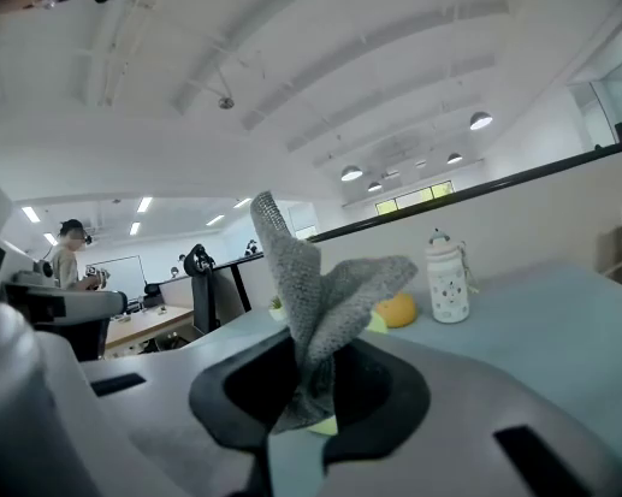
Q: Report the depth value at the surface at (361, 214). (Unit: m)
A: around 6.28 m
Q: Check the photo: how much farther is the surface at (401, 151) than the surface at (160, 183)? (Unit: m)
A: around 3.25 m
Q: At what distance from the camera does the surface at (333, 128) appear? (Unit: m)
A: around 3.67 m
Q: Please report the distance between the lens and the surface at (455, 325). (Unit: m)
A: around 0.30 m
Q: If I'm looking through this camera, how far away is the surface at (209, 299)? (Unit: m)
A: around 0.80 m
